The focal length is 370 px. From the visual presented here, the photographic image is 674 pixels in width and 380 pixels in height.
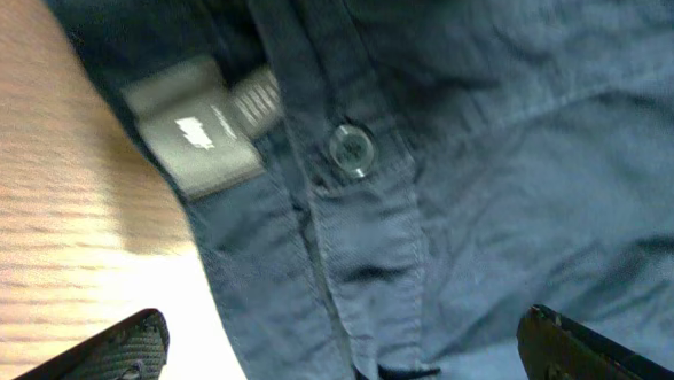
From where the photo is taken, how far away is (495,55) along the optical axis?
151 millimetres

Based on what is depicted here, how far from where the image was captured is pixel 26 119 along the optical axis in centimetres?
11.7

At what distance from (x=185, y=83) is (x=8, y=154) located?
5.8 cm

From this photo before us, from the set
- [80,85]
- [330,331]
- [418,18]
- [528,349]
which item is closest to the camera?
[528,349]

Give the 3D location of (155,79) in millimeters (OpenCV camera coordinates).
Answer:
(-60, -36, 123)

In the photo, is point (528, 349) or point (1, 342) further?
point (1, 342)

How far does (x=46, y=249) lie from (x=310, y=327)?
0.101 metres

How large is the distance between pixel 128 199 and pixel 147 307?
43 millimetres

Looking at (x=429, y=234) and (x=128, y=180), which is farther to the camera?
(x=429, y=234)

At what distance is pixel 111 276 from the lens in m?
0.135

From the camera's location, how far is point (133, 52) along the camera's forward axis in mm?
120

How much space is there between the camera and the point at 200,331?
149 millimetres

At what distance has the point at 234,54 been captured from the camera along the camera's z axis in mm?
130

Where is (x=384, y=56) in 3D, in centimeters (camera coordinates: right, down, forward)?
(1.8, -5.1, 14.4)

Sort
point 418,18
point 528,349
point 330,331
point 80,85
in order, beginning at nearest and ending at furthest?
point 528,349 < point 80,85 < point 418,18 < point 330,331

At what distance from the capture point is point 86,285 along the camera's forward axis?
133mm

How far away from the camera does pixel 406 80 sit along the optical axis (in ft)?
0.485

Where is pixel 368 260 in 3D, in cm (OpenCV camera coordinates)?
(1.4, 3.0, 15.8)

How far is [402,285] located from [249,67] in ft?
0.362

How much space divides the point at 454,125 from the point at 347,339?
0.104 m

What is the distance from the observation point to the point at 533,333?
8.8 cm

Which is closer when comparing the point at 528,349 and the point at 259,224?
the point at 528,349

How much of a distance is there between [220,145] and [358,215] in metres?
0.060
